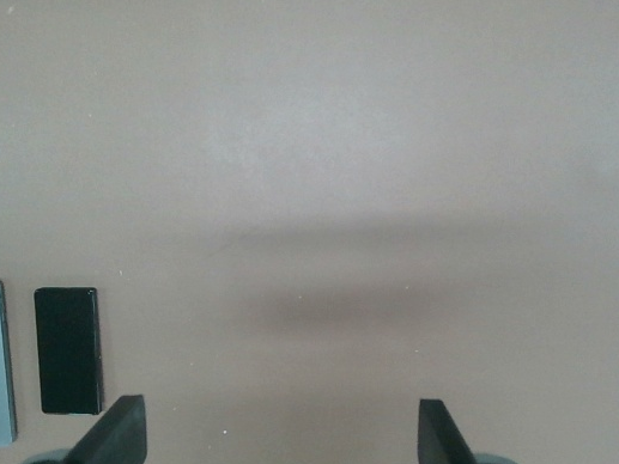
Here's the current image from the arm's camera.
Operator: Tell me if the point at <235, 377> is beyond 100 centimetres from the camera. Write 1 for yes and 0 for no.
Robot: 0
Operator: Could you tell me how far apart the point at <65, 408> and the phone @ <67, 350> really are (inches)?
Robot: Roughly 2.9 inches.
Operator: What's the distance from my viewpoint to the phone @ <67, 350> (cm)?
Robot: Around 55.4 centimetres.
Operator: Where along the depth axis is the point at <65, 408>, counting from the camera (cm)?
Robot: The point at <65, 408> sits about 56.2 centimetres away.
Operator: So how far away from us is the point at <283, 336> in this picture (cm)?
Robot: Around 55.6 centimetres.
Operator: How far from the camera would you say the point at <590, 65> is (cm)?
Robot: That's 51.4 centimetres.
